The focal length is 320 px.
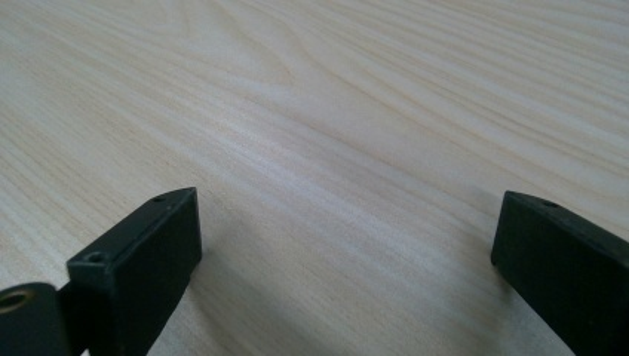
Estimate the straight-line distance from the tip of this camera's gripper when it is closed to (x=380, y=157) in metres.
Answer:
0.020

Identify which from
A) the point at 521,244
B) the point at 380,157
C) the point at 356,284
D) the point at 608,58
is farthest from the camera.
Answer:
the point at 608,58

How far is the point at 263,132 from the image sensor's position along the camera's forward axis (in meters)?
0.120

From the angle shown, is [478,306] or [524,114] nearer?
[478,306]

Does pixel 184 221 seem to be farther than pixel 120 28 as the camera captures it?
No

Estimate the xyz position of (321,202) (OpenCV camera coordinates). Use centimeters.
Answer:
(0.2, 0.8, 10.7)

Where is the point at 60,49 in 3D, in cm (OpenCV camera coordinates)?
(-11.2, -5.7, 14.2)

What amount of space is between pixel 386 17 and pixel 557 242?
0.410 feet

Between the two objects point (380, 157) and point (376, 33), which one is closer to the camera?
point (380, 157)

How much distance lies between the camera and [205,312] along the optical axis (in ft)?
0.300

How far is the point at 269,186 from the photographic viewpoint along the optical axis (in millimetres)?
110

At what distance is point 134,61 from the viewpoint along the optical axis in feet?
0.453

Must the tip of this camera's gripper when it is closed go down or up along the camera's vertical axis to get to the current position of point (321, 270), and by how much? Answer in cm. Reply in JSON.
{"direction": "down", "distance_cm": 2.1}

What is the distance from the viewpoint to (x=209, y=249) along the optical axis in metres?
0.100

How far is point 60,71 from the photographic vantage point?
0.135 m

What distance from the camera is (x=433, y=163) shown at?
0.114 m

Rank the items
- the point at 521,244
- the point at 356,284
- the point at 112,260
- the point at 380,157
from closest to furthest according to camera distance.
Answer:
1. the point at 112,260
2. the point at 521,244
3. the point at 356,284
4. the point at 380,157

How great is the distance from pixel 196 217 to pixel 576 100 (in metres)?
0.148

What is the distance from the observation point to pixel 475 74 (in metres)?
0.134

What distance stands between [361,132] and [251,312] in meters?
0.071

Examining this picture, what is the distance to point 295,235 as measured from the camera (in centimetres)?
10.2

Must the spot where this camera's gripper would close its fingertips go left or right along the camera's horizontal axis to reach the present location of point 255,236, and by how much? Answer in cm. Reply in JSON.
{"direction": "left", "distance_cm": 2.7}

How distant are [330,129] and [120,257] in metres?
0.083

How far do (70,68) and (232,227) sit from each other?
0.344 feet

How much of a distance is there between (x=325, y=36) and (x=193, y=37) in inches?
2.35

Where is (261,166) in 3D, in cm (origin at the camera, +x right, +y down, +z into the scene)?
(-1.8, -0.4, 11.4)

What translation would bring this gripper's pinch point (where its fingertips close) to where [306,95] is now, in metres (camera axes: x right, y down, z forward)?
(-0.012, -0.039, 0.016)
